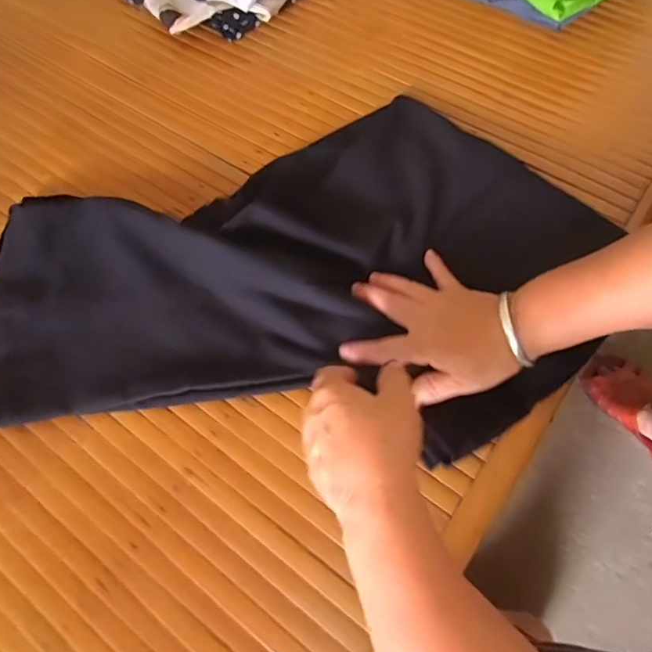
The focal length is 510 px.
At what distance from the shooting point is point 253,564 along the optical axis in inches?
15.71

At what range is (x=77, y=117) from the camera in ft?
1.999

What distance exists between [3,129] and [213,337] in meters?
0.388

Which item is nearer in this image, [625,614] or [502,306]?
[502,306]

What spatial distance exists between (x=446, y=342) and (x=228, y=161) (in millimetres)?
323

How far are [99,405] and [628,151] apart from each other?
0.568 meters

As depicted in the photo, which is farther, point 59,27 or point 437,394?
point 59,27

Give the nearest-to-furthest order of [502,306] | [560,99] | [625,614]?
[502,306] → [560,99] → [625,614]

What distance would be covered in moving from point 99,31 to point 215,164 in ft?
0.980

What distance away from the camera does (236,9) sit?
62.1 cm

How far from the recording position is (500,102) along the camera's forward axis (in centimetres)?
56.5

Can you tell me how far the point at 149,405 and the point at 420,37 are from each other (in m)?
0.528

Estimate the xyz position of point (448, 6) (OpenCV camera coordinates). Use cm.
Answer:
(15.9, -41.3, 64.1)

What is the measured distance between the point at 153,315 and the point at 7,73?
42.4 centimetres

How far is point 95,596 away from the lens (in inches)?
15.77

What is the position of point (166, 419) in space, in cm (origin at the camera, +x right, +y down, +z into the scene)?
(-13.5, 7.9, 44.9)

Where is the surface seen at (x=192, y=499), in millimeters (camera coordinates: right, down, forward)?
(-105, 138, 422)

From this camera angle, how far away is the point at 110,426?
0.451 meters

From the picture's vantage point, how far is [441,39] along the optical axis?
0.613 metres

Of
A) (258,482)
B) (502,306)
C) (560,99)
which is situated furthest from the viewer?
(560,99)

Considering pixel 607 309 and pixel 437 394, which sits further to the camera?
pixel 437 394

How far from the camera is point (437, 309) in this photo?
0.413 meters

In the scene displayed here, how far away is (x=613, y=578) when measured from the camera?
643mm
